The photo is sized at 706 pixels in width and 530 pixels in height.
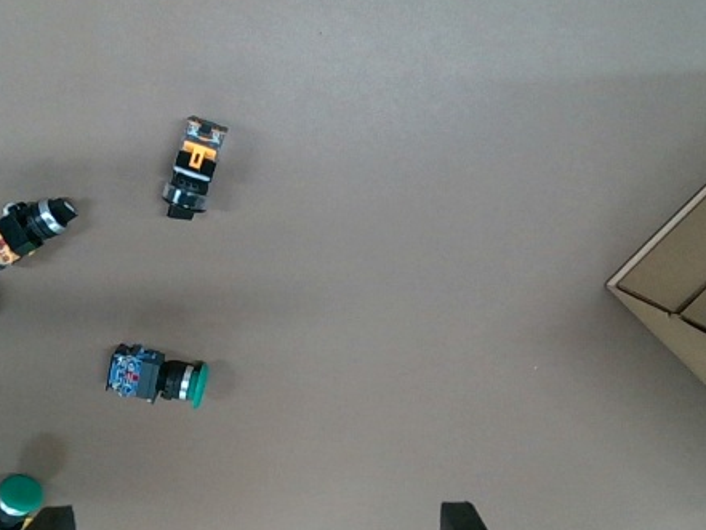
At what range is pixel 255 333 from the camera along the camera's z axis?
0.520m

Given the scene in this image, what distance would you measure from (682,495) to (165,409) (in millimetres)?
503

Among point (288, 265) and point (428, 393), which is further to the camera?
point (428, 393)

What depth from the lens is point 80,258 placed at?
1.589ft

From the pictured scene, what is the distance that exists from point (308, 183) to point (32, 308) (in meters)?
0.249

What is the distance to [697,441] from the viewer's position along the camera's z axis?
0.606m

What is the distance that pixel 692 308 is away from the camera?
0.457 m

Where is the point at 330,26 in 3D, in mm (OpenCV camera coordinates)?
(-18, -178, 470)

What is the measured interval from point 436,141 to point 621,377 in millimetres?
277

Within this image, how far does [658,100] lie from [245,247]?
0.351 metres

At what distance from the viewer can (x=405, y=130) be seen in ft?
1.629

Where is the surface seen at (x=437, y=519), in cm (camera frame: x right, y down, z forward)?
(8.0, 24.4, 59.0)

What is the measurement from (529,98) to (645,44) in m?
0.098

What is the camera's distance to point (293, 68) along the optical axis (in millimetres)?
473

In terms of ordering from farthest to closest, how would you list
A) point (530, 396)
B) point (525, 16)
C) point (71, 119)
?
point (530, 396) → point (525, 16) → point (71, 119)

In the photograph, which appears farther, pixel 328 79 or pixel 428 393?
pixel 428 393

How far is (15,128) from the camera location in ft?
1.491

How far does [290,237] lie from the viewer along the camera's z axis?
505 millimetres

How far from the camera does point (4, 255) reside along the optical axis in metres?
0.450

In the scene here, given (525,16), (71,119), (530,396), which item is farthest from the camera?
(530,396)

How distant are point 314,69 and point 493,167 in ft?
0.535

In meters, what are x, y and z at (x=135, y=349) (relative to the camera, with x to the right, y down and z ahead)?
(-0.181, 0.070, 0.499)

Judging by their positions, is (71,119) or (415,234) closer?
(71,119)
